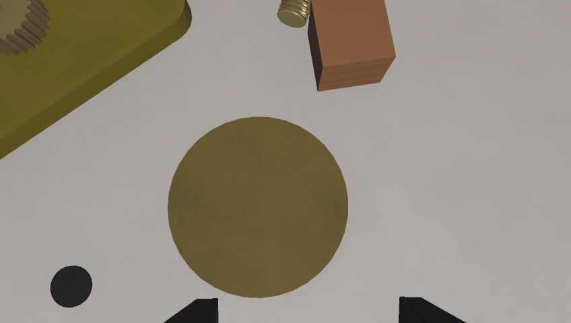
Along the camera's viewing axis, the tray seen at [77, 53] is 23.6cm out.
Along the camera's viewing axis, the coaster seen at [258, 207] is 22.1cm out.
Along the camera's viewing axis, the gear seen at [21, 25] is 22.0cm out.
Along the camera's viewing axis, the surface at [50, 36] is 23.8cm out.
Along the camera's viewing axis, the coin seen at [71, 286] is 21.6cm out.
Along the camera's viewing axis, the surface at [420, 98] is 23.5cm out.
